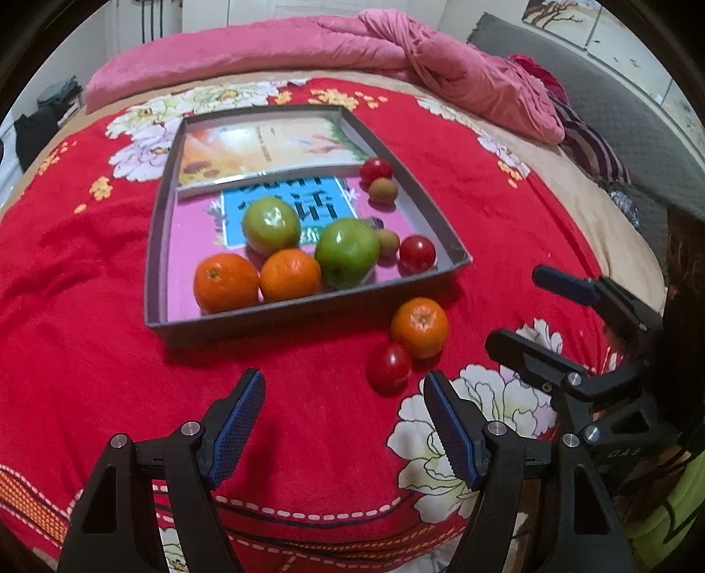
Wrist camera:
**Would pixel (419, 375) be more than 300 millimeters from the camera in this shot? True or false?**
false

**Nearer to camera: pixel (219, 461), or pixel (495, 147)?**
Pixel (219, 461) is nearer.

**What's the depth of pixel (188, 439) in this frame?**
Roughly 67 millimeters.

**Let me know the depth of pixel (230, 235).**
Around 197 millimeters.

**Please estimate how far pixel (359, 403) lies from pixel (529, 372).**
It's about 101 millimeters.

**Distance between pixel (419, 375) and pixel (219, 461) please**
Estimated: 144 millimeters.

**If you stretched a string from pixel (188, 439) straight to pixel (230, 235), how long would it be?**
I'd say 167 millimeters.

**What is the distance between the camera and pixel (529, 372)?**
Roughly 99 millimeters.

